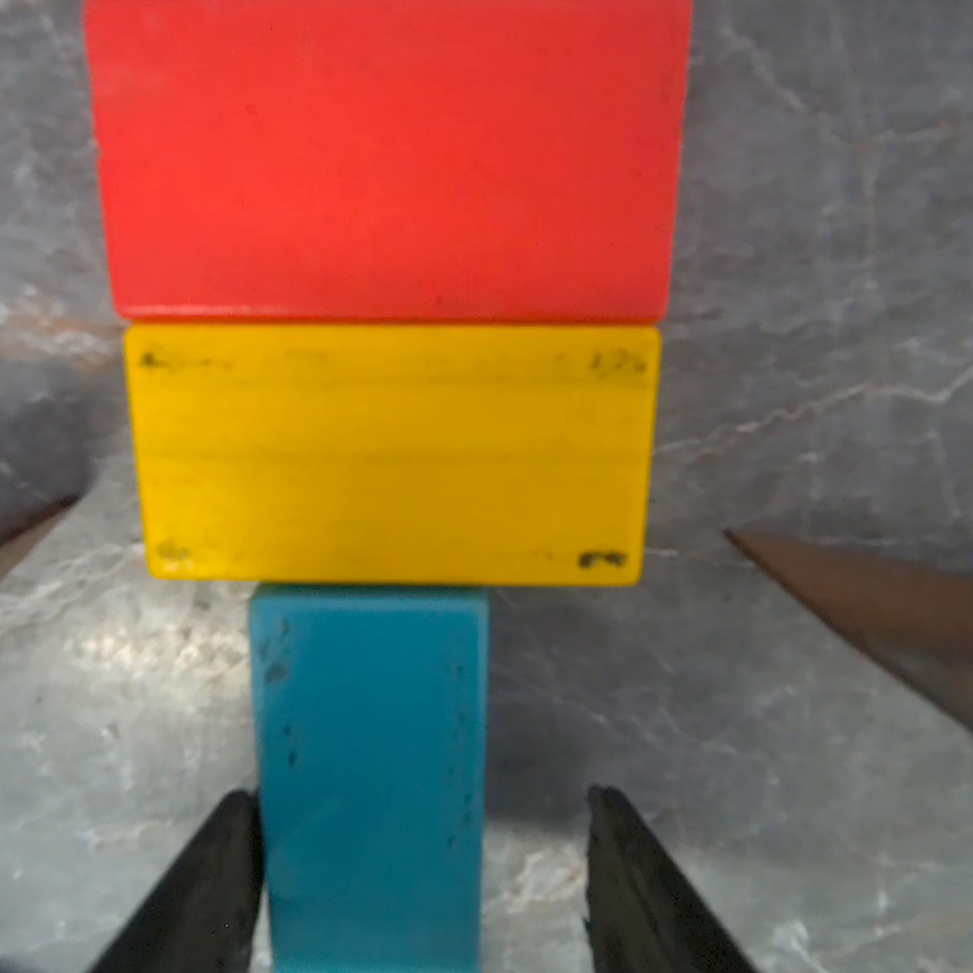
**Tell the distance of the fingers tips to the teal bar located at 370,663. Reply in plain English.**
That's about 3.4 centimetres.

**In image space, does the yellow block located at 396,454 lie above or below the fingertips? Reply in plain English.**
In the picture, the yellow block located at 396,454 is above the fingertips.

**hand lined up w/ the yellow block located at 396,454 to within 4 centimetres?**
Nope.

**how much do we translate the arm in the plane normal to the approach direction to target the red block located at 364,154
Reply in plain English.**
Needs 0.6 centimetres left and 8.5 centimetres up to point at the red block located at 364,154.

